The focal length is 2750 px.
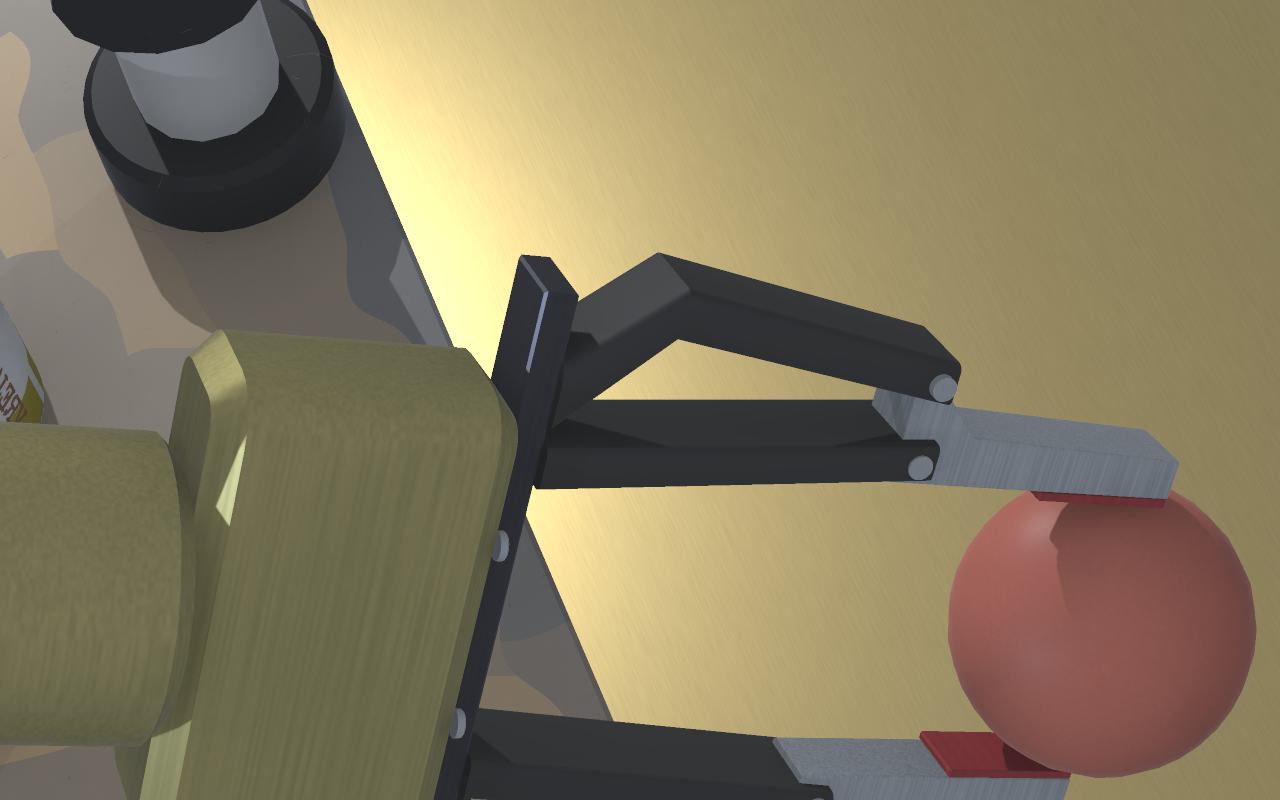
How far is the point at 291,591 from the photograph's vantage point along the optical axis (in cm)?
43.2

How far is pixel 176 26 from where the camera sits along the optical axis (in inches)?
36.08

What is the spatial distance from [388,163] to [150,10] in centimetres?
103.5

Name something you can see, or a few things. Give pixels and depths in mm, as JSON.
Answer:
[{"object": "ball", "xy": [1101, 631], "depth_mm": 485}]

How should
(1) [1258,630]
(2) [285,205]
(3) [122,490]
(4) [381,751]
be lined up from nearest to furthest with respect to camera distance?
(3) [122,490]
(4) [381,751]
(2) [285,205]
(1) [1258,630]

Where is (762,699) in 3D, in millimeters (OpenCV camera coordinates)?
(77, 188, 1727)

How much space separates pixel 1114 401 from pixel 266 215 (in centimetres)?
92.1

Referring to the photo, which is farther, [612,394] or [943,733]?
[612,394]

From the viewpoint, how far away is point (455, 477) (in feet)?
1.42

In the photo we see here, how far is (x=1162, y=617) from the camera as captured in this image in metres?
0.49

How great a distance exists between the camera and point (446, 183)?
192.9 centimetres

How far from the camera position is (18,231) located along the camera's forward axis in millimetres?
1023

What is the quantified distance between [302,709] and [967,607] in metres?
0.13

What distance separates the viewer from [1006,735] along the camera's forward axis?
50.5 cm

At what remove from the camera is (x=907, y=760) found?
1.675ft

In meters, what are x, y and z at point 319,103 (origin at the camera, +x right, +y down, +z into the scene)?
(-0.117, -0.108, 1.000)

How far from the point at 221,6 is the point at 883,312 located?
0.99 meters

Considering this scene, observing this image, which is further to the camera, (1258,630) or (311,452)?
(1258,630)
